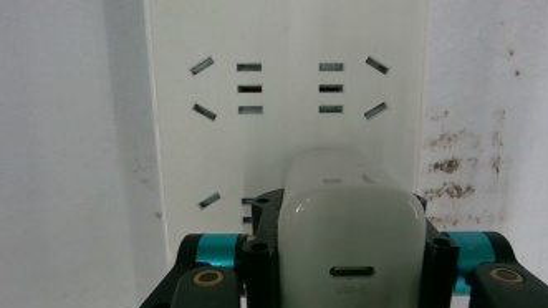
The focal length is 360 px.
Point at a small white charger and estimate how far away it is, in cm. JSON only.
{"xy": [353, 217], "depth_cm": 7.0}
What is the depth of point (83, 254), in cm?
14.9
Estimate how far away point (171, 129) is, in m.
0.11
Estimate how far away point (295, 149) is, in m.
0.12
